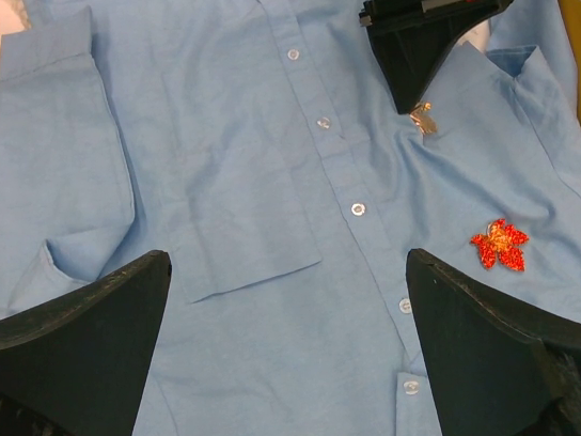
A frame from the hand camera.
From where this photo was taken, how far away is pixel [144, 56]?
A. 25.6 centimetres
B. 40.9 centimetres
B. 40.9 centimetres
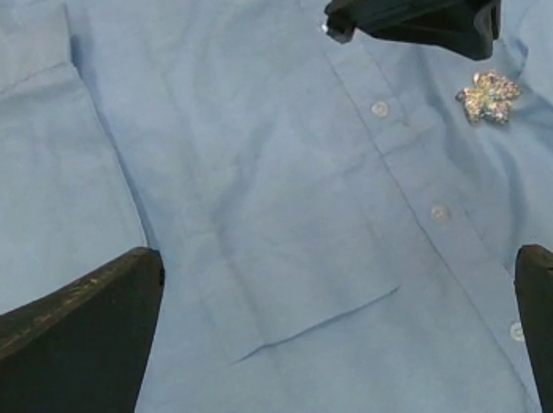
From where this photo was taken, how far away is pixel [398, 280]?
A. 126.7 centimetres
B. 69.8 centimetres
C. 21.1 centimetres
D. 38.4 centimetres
D. 38.4 centimetres
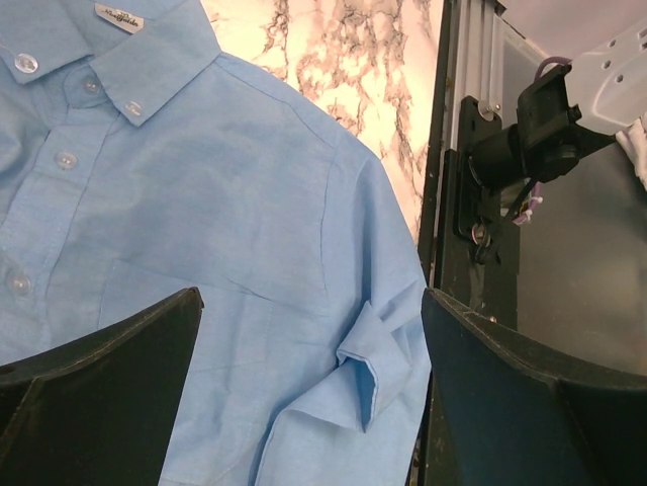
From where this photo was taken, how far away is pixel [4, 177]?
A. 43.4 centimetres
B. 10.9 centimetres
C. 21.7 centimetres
C. 21.7 centimetres
